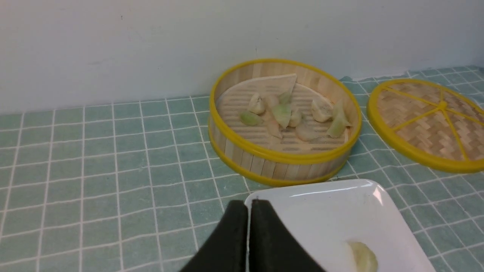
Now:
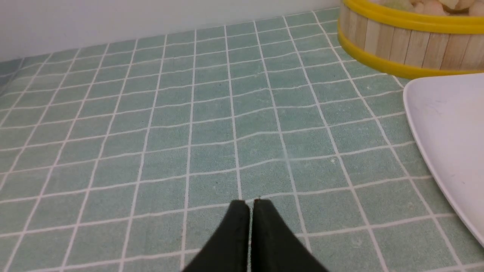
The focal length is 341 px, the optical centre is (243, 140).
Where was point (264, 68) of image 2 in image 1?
[147, 162]
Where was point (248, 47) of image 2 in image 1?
[134, 135]
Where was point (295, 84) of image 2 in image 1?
[172, 180]
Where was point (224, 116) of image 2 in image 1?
[111, 216]
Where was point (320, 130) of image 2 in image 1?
[188, 230]
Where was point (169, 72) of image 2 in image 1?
[58, 160]
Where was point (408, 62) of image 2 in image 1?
[252, 171]
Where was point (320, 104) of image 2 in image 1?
[190, 204]
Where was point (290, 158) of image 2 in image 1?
[164, 260]
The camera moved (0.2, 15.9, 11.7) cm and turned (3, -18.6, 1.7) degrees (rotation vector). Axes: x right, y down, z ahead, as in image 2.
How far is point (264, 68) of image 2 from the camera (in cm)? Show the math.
Match in image 1: (147, 162)
Lens distortion: small
Corrected for the turn = (147, 162) rotated by (-3, 18.6, -1.7) degrees = (261, 180)
Shift in y = 180 − 68 = 112 px
Pixels from centre = 180 − 140 = 40 px
Depth = (focal length × move down − pixels from centre × move ahead) / shift = (341 × 15.9 − 40 × 11.7) / 112 = (5421.9 − 468) / 112 = 4953.9 / 112 = 44.2 cm
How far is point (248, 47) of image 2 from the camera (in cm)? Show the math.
Match in image 1: (134, 135)
Lens distortion: small
Corrected for the turn = (134, 135) rotated by (-3, 18.6, -1.7) degrees = (248, 154)
Shift in y = 154 − 47 = 107 px
Pixels from centre = 154 − 140 = 14 px
Depth = (focal length × move down − pixels from centre × move ahead) / shift = (341 × 15.9 − 14 × 11.7) / 107 = (5421.9 − 163.8) / 107 = 5258.1 / 107 = 49.1 cm
